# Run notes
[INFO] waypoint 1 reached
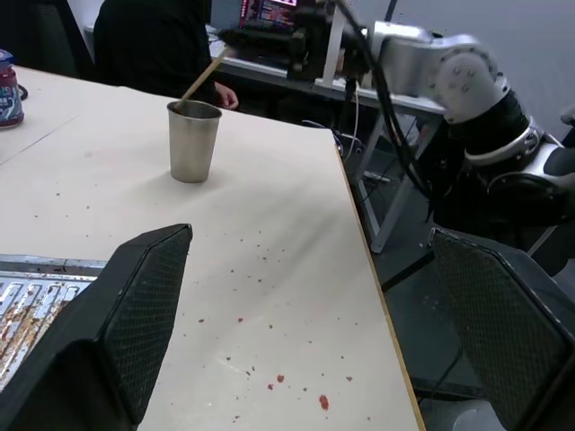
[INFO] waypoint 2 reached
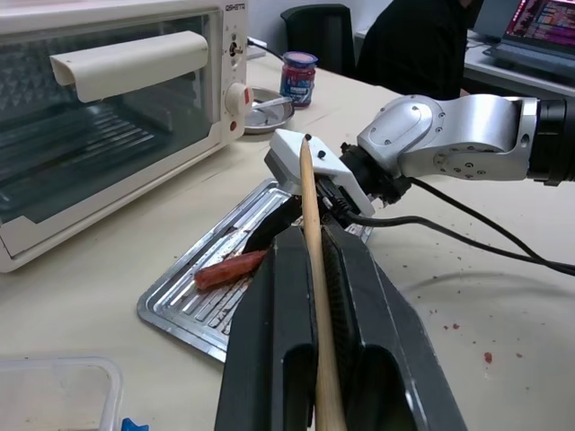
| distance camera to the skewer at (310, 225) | 10 centimetres |
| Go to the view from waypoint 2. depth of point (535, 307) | 34 centimetres |
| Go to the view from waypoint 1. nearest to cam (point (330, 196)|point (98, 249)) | Point (98, 249) |
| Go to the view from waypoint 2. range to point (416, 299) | 33 centimetres |
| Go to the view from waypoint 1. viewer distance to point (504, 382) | 7 centimetres |
